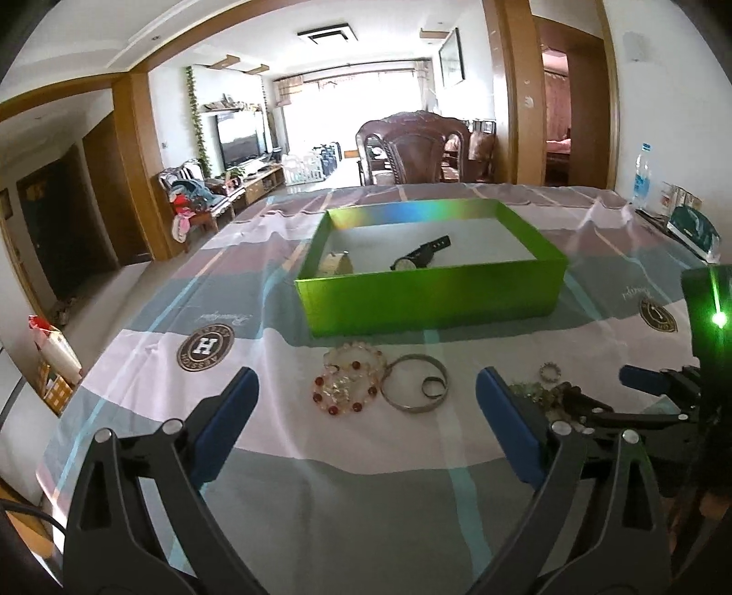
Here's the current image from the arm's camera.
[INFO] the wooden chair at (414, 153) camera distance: 99.5 centimetres
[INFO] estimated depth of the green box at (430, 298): 26.1 centimetres
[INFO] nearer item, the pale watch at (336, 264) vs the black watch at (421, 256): The pale watch
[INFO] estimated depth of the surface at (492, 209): 41.0 centimetres
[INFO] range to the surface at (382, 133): 97.2 centimetres
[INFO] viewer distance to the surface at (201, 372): 26.1 centimetres
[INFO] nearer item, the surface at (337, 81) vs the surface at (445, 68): The surface at (445, 68)
